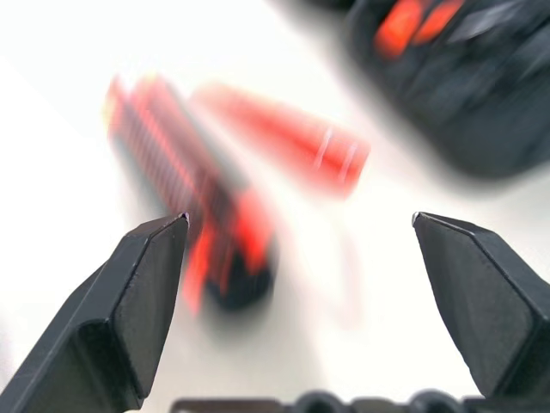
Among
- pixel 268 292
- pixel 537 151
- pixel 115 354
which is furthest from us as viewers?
pixel 537 151

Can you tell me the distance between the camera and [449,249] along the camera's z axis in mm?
85

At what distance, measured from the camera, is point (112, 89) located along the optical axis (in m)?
0.190

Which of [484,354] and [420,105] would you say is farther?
[420,105]

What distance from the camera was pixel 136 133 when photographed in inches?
6.45

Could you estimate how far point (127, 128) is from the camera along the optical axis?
167 mm

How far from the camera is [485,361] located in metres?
0.069

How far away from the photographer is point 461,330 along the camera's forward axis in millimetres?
78

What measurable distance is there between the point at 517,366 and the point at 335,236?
0.335 feet

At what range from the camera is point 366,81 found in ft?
0.648

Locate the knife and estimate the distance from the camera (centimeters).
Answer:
(185,194), 14.7 centimeters

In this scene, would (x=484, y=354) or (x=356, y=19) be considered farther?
(x=356, y=19)

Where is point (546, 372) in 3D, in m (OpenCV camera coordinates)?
(0.048, 0.029, 0.058)

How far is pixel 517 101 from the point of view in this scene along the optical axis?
0.658ft

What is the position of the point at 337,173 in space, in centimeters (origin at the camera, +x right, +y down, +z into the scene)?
(3.0, -1.7, 16.5)

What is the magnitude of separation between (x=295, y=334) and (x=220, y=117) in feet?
0.387

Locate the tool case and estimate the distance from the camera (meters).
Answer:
(464, 77), 0.188 meters

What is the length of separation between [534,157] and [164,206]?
17.8 cm
